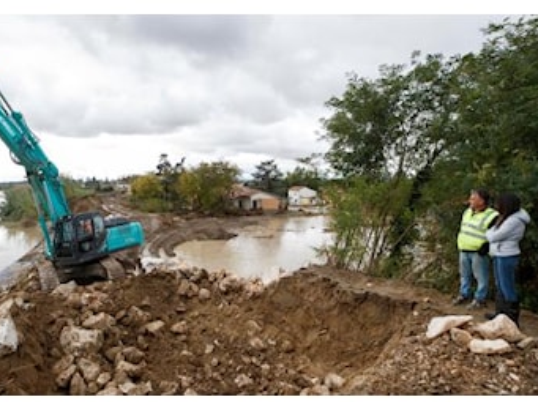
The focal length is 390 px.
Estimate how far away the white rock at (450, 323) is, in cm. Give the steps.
Edge pixels: (425, 337), (472, 315)
Physical span ~ 41.5 cm
Span in the image = sqrt((472 - 425)**2 + (337 - 315)**2) = 52 px
Depth = focal length * physical span / span in the image = 390 * 41.5 / 52 = 311.2 cm
